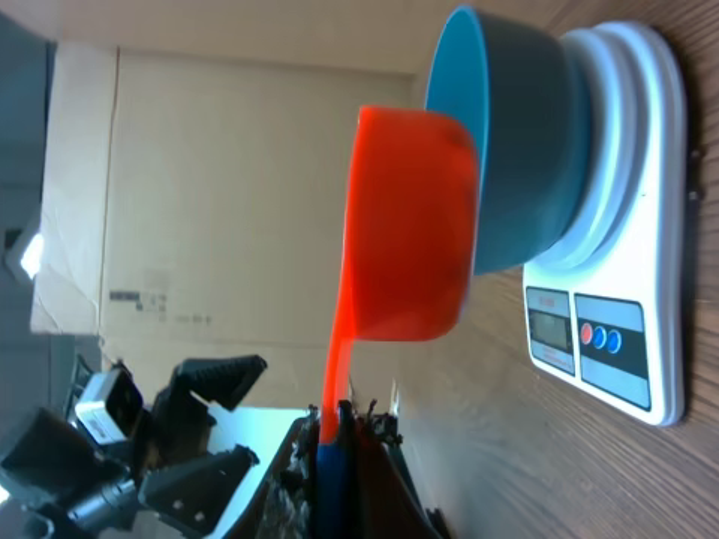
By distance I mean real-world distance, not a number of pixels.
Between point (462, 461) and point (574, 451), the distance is 28.1 centimetres.
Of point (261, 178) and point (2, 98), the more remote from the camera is point (2, 98).
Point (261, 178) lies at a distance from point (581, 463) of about 86.3 centimetres.
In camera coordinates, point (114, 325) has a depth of 108.7 centimetres.
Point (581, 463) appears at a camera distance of 33.1 centimetres.
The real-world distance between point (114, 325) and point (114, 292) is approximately 7.7 centimetres.
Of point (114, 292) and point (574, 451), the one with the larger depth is point (114, 292).
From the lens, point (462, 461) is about 60.0 centimetres away.
